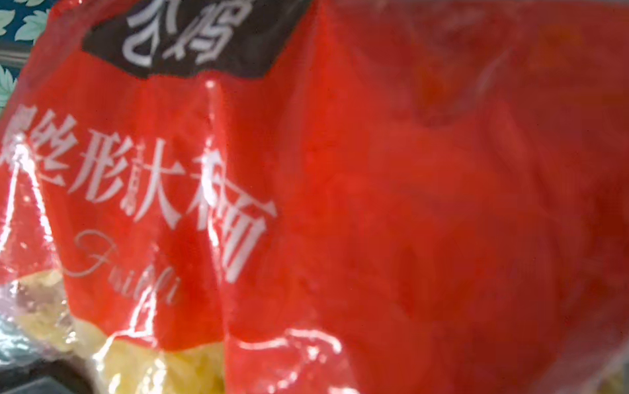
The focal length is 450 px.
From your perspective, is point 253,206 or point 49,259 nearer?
point 253,206

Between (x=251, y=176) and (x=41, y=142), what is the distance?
59mm

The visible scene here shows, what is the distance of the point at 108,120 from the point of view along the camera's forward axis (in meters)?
0.101

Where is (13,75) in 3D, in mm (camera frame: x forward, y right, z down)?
(601, -423, -160)

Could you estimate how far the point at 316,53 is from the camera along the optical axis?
0.088 meters

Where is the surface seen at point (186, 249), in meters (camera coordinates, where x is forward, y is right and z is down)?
(0.089, -0.026, 0.010)

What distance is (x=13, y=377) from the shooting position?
4.17 inches

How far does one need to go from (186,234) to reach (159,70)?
0.119 feet

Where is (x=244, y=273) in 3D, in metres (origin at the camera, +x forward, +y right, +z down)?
(0.078, -0.012, 0.013)

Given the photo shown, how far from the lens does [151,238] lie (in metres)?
0.090

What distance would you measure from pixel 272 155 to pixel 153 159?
0.028m

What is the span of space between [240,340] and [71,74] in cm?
7.6

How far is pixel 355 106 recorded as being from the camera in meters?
0.081

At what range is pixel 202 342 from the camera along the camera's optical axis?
0.298 feet

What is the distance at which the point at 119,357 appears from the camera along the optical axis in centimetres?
9.6

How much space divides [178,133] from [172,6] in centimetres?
3.6

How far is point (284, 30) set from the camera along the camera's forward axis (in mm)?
93

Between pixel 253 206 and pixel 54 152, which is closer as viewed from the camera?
pixel 253 206

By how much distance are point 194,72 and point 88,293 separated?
2.10 inches

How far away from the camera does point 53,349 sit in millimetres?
107
